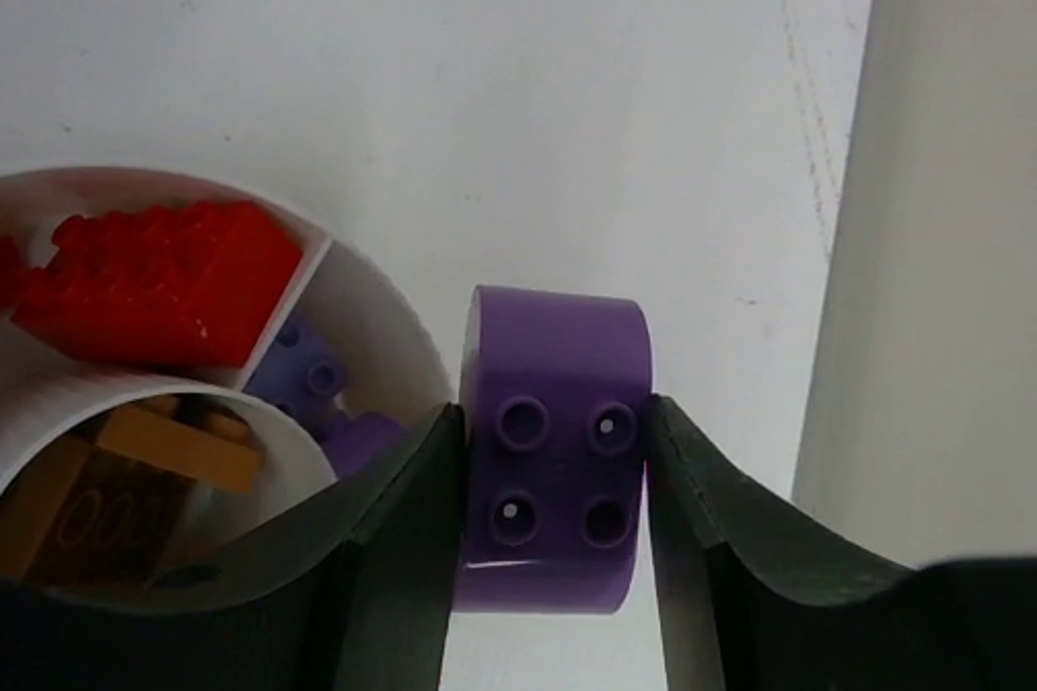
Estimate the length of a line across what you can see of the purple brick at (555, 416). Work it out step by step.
Real size ≈ 5.8 cm
Edge pixels: (548, 611), (561, 294)
Size in the image = √((561 − 548)² + (611 − 294)²) = 317 px
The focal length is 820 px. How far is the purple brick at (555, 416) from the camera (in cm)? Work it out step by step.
Distance = focal length × real size ÷ size in the image = 820 × 5.8 ÷ 317 = 15.0 cm
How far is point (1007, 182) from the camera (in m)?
0.446
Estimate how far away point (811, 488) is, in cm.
47.4
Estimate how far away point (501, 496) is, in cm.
13.8
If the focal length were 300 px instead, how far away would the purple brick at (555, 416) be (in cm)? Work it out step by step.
Distance = focal length × real size ÷ size in the image = 300 × 5.8 ÷ 317 = 5.5 cm
